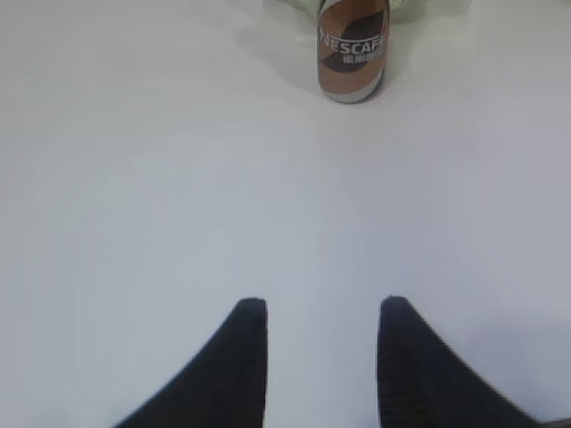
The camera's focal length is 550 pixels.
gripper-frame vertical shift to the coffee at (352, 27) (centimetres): up by 4.0
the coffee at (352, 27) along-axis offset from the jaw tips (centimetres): 32.6
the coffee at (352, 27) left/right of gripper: right
